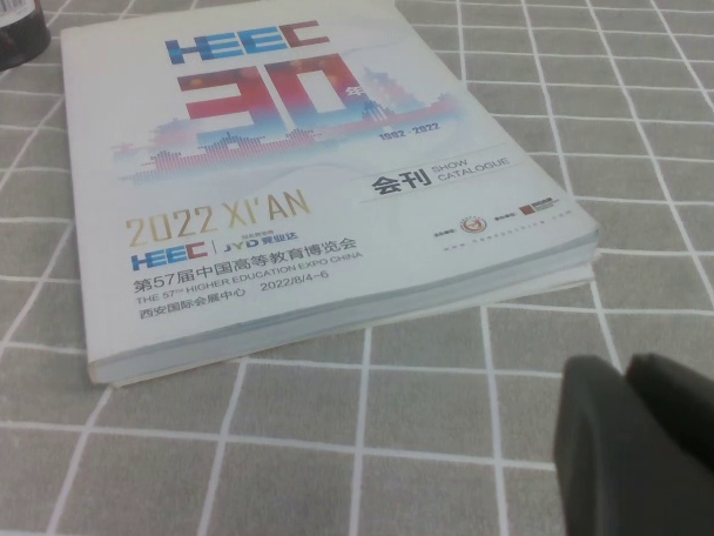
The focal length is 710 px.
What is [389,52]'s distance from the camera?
0.432m

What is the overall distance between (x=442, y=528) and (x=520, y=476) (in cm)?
3.4

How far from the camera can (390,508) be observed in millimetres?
230

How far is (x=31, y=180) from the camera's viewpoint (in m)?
0.364

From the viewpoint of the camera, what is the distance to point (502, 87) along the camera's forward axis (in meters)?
0.440

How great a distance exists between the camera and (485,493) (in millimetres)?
235

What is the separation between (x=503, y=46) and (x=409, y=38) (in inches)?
2.95

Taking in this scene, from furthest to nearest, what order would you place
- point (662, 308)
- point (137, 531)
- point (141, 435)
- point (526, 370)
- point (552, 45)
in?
1. point (552, 45)
2. point (662, 308)
3. point (526, 370)
4. point (141, 435)
5. point (137, 531)

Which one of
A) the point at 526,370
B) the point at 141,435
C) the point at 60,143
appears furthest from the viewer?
the point at 60,143

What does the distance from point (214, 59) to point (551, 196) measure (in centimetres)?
22.2

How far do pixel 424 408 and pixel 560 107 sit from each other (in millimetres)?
238

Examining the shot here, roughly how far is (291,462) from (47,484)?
3.20 inches

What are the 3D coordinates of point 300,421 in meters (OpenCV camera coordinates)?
(-0.021, 0.055, 0.255)

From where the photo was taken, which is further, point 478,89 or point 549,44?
point 549,44

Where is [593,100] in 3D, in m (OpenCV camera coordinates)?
(0.140, -0.099, 0.428)

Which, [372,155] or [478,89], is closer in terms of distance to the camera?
[372,155]

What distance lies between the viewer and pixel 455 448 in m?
0.247

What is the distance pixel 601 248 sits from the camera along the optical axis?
32.8 centimetres

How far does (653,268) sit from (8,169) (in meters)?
0.320

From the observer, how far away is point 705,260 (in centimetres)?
32.2

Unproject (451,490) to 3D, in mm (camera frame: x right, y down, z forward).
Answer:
(31, 74, 235)

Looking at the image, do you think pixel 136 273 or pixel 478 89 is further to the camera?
pixel 478 89

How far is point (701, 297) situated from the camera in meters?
0.305
